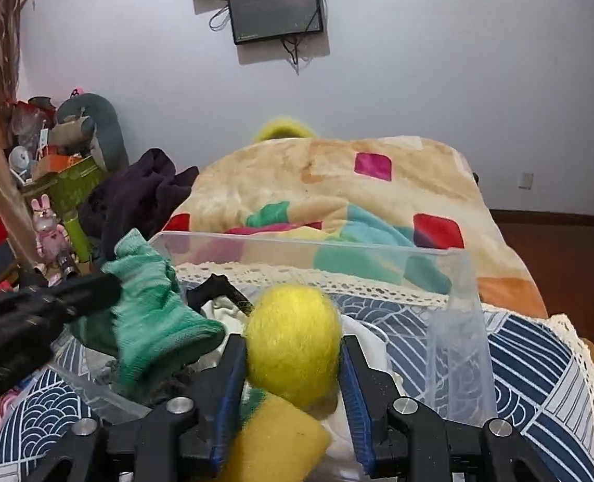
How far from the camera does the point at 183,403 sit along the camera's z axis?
7.2cm

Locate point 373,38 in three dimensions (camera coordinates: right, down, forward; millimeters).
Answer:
(333, -896, 1180)

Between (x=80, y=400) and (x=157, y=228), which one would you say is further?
(x=157, y=228)

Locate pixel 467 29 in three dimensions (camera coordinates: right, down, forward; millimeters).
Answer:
(760, -968, 1063)

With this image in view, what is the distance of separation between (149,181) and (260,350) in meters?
0.718

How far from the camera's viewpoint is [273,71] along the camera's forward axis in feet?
4.355

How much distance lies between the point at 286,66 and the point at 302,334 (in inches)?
57.42

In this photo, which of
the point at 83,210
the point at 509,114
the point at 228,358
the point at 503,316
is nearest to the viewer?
the point at 228,358

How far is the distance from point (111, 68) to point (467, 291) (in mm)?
1888

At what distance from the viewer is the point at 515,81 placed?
1.132 m

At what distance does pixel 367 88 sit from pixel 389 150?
0.756m

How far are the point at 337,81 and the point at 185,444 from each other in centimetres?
148.6

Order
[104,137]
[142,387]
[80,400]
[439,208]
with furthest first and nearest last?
[104,137] > [439,208] > [80,400] > [142,387]

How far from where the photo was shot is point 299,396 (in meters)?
0.105

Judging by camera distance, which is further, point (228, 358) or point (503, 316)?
point (503, 316)

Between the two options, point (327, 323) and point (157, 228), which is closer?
point (327, 323)

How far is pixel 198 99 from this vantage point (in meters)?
1.431

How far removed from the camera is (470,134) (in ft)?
4.352

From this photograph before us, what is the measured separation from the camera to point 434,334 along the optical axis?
23.2 cm

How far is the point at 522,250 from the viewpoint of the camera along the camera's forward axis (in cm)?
130.6

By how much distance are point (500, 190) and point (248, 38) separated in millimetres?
1428

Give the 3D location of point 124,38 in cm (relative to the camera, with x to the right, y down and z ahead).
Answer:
(-88.7, -109.3, 126.1)

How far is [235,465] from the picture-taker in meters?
0.072
